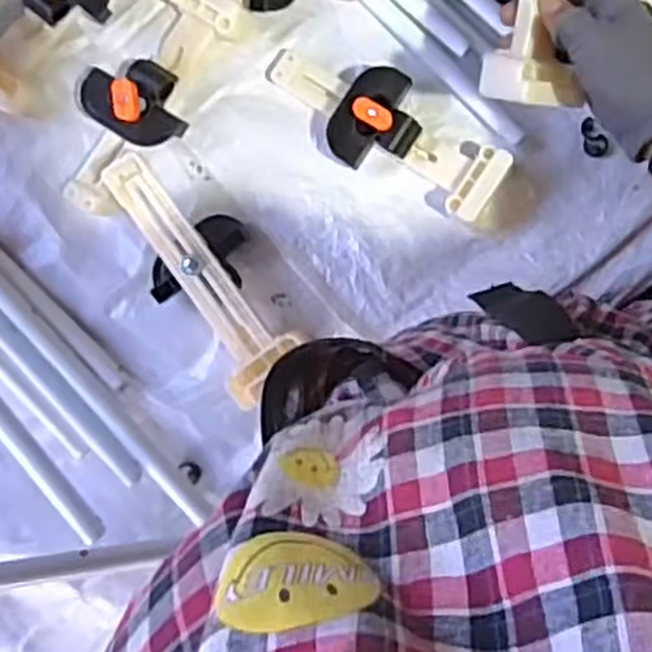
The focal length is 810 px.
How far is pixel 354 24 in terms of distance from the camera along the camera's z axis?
0.624 meters

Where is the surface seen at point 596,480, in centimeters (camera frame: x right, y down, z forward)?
(6.8, 3.8, 20.1)

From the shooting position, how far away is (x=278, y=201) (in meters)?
0.642

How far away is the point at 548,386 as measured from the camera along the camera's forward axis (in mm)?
236

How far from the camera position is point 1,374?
663 millimetres

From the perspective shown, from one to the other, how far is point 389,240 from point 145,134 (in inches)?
7.81

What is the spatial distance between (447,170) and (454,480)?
421 mm

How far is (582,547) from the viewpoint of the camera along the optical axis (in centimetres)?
18.6

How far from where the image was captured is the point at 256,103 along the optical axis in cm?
63.9

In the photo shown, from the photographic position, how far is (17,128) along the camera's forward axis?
2.219ft

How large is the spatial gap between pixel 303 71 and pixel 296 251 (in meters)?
0.142

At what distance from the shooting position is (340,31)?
0.626 meters

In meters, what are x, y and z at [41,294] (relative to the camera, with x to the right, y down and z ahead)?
(-0.213, -0.030, 0.671)

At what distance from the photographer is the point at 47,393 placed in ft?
2.168

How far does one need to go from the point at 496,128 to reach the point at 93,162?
0.313m

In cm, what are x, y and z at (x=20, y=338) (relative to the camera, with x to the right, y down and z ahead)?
(-22.3, 0.4, 66.2)
